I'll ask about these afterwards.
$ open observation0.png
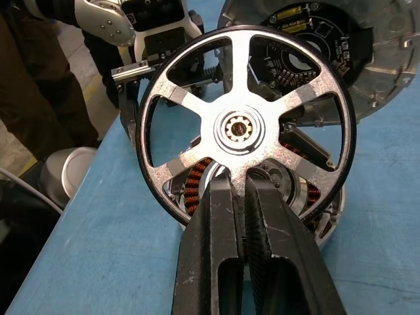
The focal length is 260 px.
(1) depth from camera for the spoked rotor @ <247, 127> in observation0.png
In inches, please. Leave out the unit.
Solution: 3.5
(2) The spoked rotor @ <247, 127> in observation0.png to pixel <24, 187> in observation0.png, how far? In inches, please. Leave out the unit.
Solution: 12.4
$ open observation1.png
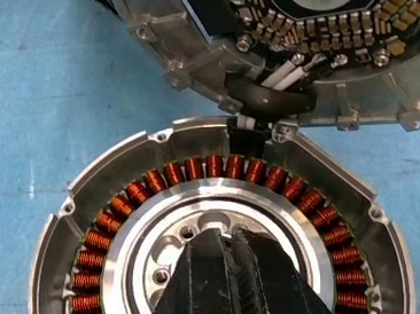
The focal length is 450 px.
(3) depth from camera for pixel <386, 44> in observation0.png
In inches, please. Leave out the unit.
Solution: 4.1
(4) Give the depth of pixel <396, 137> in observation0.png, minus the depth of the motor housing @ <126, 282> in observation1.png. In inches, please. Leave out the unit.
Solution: 3.0
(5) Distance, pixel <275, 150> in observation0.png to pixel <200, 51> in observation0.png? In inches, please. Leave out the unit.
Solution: 1.8
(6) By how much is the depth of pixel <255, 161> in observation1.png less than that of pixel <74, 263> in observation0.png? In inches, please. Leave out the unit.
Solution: 1.4
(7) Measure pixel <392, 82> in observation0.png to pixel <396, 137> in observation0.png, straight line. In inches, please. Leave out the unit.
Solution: 3.6
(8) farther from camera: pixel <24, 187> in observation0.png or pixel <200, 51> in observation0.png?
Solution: pixel <24, 187> in observation0.png
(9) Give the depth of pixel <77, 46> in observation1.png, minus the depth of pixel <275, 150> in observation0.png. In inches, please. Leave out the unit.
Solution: 4.4
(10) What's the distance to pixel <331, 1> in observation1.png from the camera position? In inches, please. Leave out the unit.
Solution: 3.9
